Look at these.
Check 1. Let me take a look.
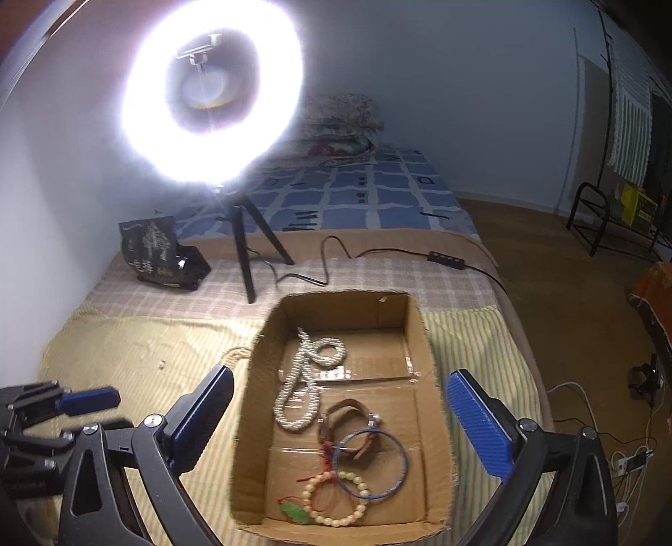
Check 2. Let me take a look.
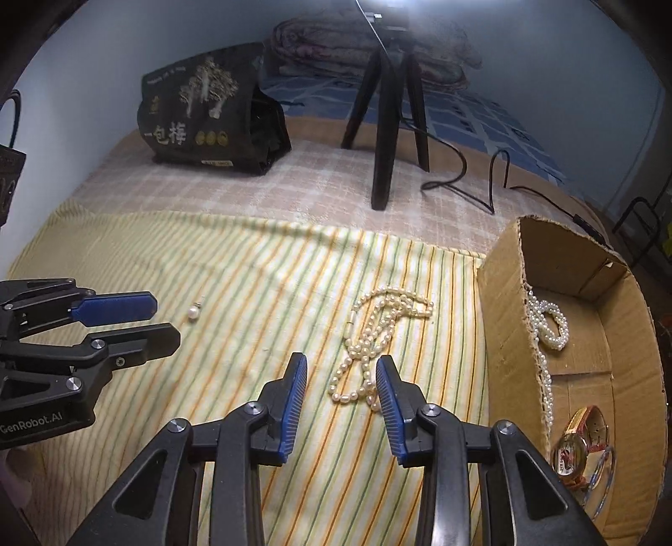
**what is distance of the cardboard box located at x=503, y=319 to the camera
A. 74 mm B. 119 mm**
B

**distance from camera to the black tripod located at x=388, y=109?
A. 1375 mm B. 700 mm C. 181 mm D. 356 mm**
C

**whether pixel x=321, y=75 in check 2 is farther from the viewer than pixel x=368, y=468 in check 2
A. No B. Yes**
B

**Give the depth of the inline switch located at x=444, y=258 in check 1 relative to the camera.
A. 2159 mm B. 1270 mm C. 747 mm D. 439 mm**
D

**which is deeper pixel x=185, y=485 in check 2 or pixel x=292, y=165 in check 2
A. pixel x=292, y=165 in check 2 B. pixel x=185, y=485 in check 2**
A

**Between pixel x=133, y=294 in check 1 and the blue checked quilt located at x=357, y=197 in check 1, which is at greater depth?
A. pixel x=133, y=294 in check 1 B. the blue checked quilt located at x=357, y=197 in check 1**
B

